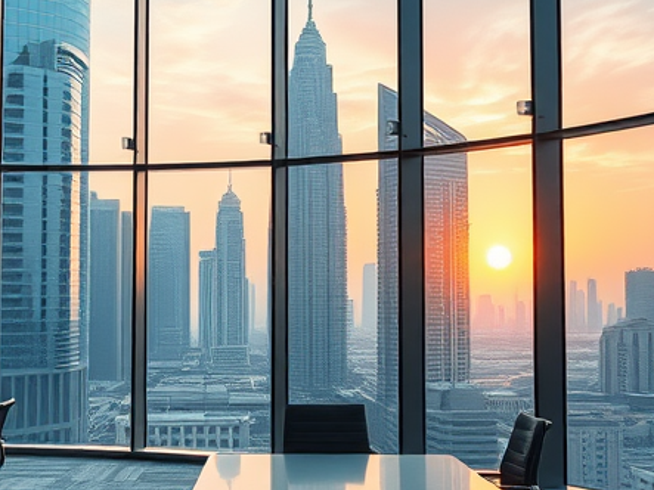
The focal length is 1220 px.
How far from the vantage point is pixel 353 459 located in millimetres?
6405

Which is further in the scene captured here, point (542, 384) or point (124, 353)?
point (124, 353)

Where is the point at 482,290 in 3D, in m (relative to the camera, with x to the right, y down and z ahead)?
(1.14, 0.33, 9.03)

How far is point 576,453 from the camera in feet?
27.7

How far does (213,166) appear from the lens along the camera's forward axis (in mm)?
10392

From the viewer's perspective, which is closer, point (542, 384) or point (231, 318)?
point (542, 384)

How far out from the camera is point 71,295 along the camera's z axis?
1082cm

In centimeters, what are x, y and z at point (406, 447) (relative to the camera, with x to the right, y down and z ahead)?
(60, 153, 939)

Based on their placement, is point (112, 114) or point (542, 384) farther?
point (112, 114)

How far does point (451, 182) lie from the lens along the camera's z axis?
923 cm

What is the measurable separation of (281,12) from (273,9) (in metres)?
0.07

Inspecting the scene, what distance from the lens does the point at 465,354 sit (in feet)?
29.9

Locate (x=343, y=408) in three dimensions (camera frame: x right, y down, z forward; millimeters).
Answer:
(89, 910, 6935)

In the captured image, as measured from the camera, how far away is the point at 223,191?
34.2 ft

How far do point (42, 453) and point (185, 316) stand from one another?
1829mm

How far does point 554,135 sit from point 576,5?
896 mm

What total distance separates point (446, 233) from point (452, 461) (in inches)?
124

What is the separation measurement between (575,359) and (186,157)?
388 cm

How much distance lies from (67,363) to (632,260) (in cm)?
527

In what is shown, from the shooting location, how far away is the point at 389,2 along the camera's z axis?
954 cm

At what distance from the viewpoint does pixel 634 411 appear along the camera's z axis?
26.3ft
